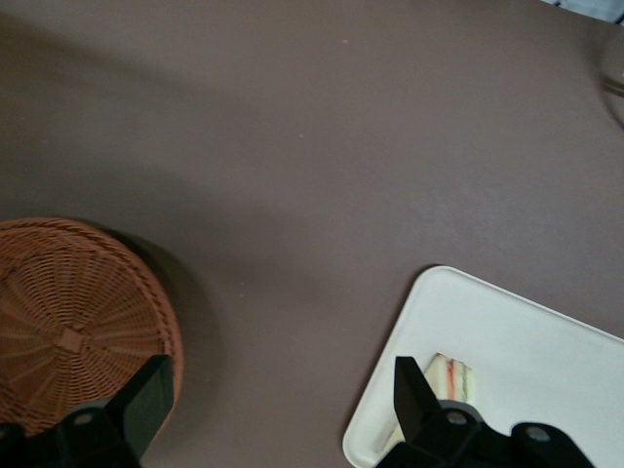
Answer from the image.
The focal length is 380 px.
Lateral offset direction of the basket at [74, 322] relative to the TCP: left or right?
left

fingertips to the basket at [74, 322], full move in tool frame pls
27.0 centimetres to the left, 9.2 centimetres down, 27.1 centimetres forward.

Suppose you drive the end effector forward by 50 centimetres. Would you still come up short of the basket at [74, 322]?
No.

